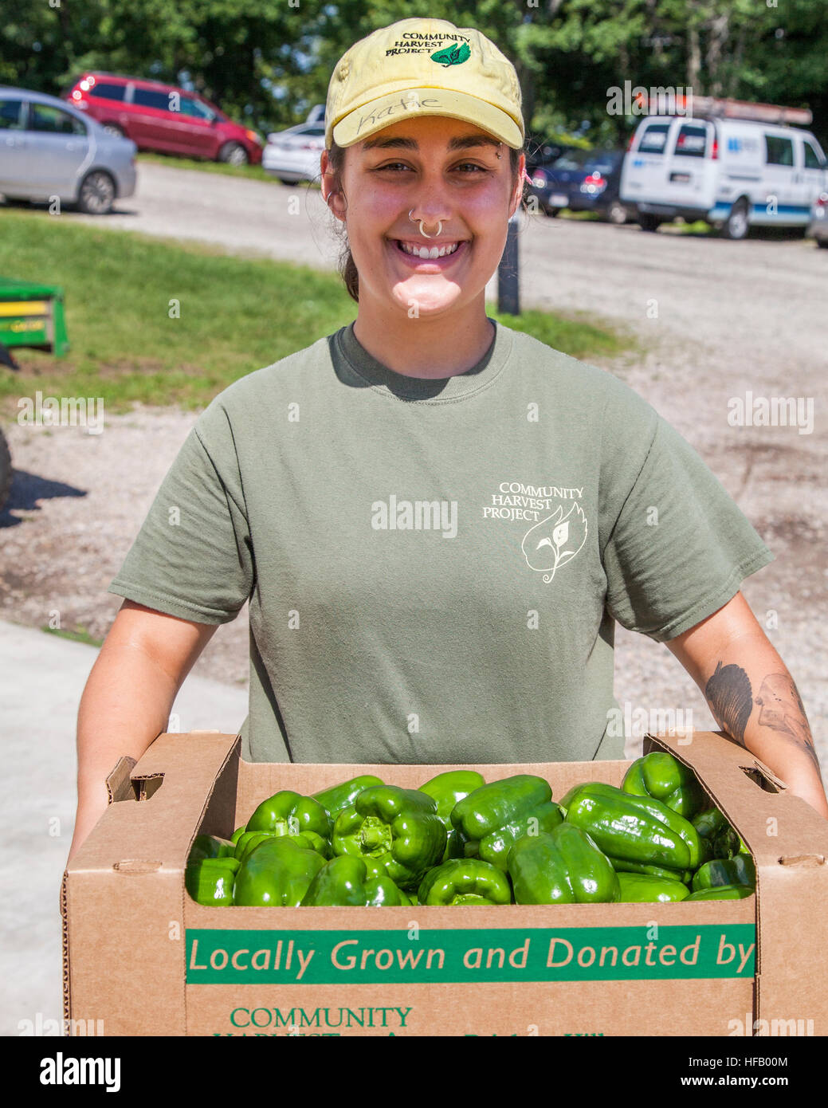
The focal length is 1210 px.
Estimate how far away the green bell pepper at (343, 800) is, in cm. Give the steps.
Edge pixels: (328, 817), (380, 778)
Real size ≈ 11.5 cm
Size in the image = √((380 - 328)² + (817 - 778)²) = 65 px
Depth = focal length × real size / size in the image = 1210 × 11.5 / 65 = 214.1 cm
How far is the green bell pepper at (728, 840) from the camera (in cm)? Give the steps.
Edge pixels: (713, 850), (749, 850)
Real size ≈ 6.0 cm
Size in the image = 749 - 713 = 36 px
Depth = focal length × real size / size in the image = 1210 × 6.0 / 36 = 201.7 cm
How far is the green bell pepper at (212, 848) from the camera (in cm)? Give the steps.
Edge pixels: (191, 846), (235, 846)
Real size ≈ 7.2 cm
Size in the image = 235 - 191 = 44 px
Depth = focal length × real size / size in the image = 1210 × 7.2 / 44 = 198.0 cm
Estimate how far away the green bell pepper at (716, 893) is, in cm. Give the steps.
Edge pixels: (687, 897), (753, 890)
Real size ≈ 9.9 cm
Size in the image = √((753 - 687)² + (897 - 890)²) = 66 px
Depth = focal length × real size / size in the image = 1210 × 9.9 / 66 = 181.5 cm
